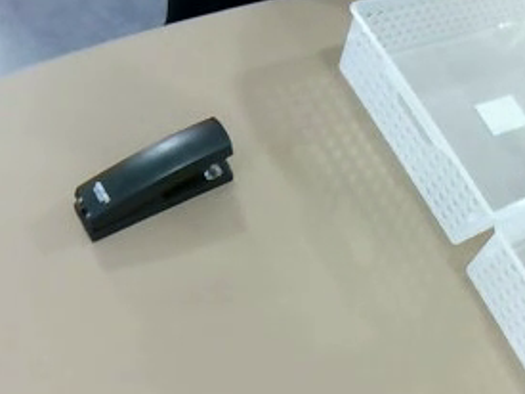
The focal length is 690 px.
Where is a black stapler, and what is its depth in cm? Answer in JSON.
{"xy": [182, 165], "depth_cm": 46.7}
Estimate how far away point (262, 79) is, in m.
0.57
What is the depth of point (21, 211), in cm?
47.0
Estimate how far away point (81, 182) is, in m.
0.49
